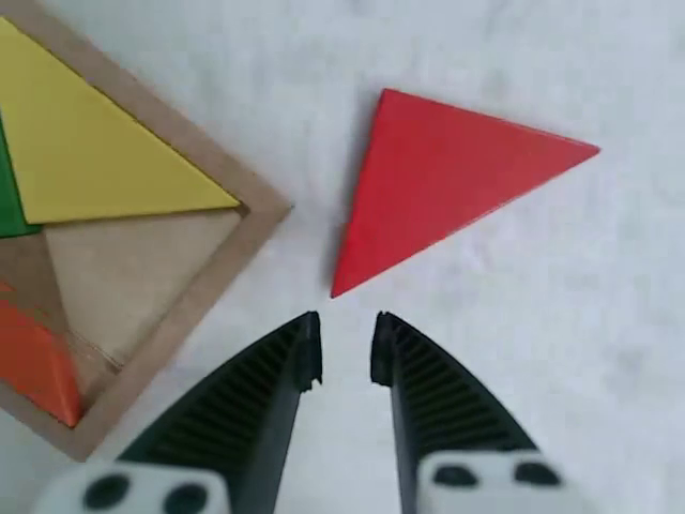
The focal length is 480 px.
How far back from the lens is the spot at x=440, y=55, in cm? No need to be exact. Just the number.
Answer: 15
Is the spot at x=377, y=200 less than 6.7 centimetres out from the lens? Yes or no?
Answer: no
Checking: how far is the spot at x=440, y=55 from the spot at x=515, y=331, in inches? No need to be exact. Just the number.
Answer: 4
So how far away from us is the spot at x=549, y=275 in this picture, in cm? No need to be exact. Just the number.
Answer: 16
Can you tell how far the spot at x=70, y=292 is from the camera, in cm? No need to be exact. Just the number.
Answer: 17
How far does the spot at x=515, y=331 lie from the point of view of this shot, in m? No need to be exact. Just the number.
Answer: 0.17
